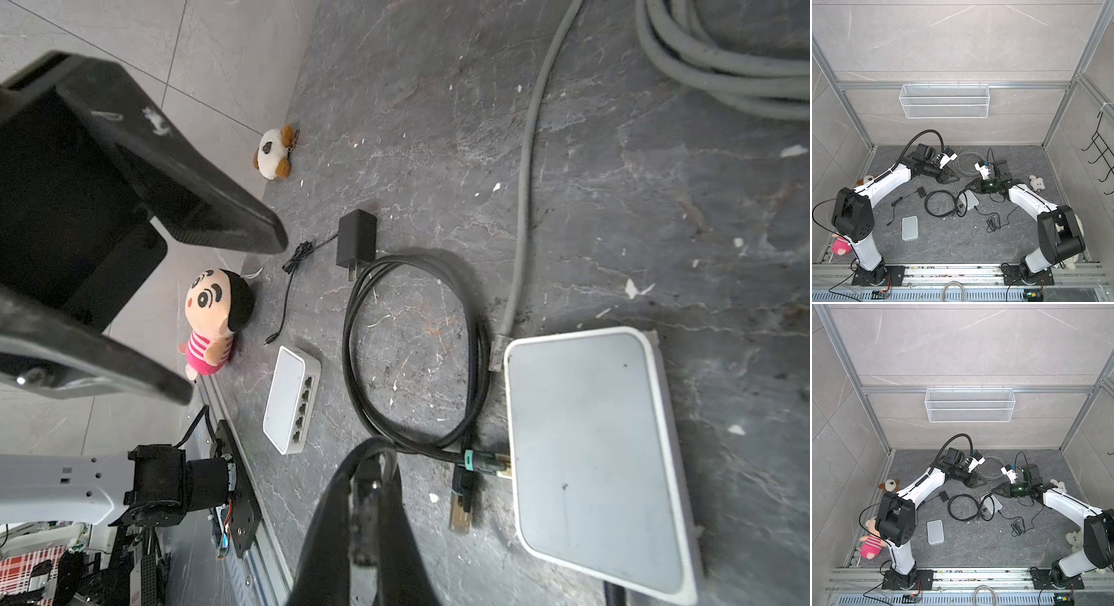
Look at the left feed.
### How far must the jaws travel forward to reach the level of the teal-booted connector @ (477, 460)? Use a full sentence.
Looking down the gripper's axis, the fingertips are behind the teal-booted connector @ (477, 460) by 0.082 metres.

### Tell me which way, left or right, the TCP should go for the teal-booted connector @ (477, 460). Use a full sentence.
To grasp the teal-booted connector @ (477, 460), the jaws have to slide right.

